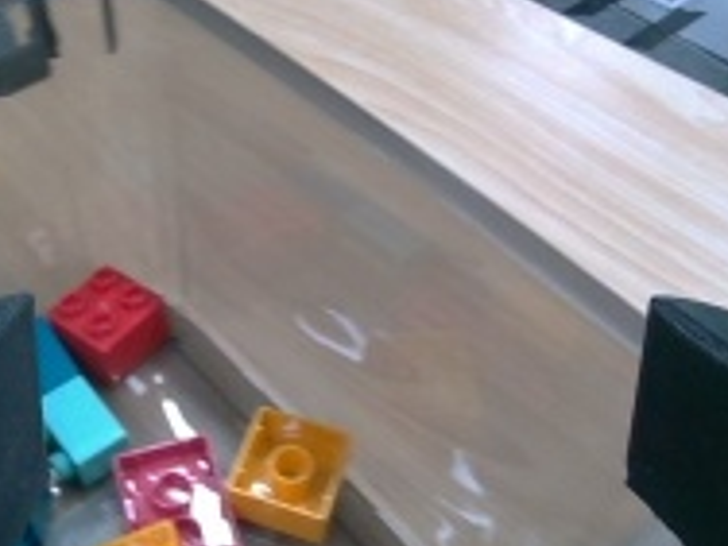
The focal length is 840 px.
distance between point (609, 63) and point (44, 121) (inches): 12.4
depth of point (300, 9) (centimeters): 47.8
